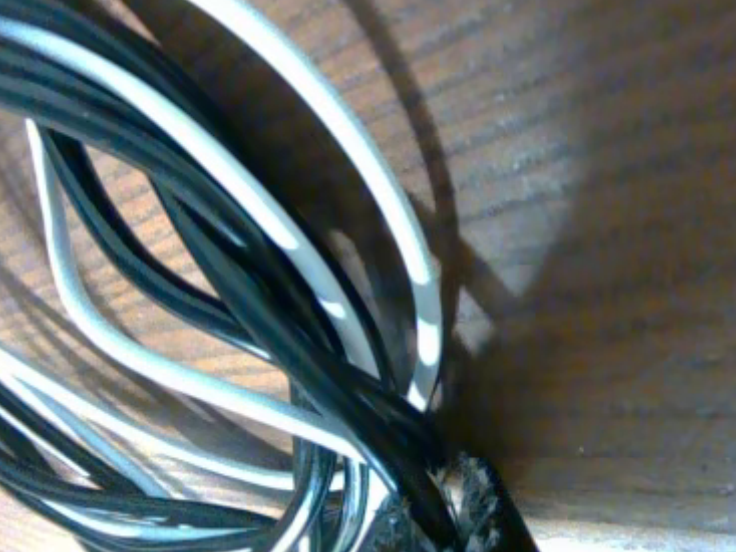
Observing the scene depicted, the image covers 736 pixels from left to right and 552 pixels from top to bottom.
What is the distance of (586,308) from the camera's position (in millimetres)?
68

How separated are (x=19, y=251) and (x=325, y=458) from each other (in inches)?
3.33

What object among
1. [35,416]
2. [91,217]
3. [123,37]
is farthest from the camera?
[35,416]

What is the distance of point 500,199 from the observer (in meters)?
0.068

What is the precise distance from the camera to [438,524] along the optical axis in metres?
0.074

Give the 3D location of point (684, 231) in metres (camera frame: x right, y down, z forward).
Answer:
(0.029, -0.004, 0.058)

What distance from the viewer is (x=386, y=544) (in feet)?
0.227

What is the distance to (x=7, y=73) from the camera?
90 mm

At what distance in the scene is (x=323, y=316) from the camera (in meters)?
0.084

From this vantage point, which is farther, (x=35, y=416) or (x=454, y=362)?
(x=35, y=416)

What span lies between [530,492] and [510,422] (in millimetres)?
12

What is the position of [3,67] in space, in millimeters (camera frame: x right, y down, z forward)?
(-47, -27, 91)

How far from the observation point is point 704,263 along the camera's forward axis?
5.8cm

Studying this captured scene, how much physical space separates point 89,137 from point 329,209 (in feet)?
0.105

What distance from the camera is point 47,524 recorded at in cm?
23.8

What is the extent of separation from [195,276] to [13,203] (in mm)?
52

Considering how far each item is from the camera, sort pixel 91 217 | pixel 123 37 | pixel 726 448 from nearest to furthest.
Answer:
pixel 726 448
pixel 123 37
pixel 91 217

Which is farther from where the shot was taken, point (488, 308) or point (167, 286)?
point (167, 286)

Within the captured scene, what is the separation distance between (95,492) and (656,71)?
138 millimetres

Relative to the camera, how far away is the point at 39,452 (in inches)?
6.19

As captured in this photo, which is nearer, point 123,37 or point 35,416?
point 123,37

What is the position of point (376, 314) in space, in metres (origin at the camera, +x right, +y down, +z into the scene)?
(0.001, 0.005, 0.087)

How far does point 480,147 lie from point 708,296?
1.06 inches
